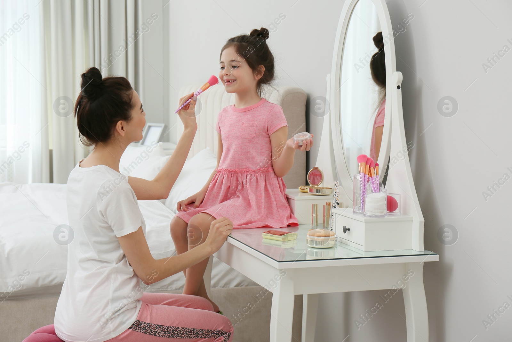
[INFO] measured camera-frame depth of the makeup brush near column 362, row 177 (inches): 75.2
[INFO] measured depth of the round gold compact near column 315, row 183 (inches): 90.2
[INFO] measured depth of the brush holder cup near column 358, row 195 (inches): 75.4
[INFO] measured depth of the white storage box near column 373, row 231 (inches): 71.2
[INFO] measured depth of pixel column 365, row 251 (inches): 71.2
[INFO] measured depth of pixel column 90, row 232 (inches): 70.4
